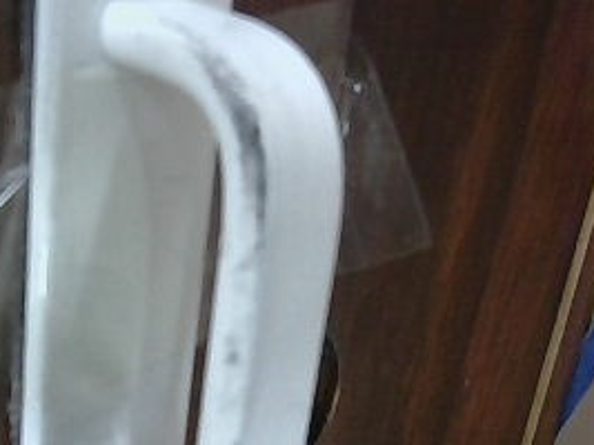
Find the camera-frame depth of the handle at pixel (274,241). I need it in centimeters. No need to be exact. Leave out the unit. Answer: 11
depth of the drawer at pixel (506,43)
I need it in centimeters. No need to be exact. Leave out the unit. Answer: 20
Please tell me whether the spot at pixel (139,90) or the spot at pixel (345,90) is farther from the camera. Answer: spot at pixel (345,90)
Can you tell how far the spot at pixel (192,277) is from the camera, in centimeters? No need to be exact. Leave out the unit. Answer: 15
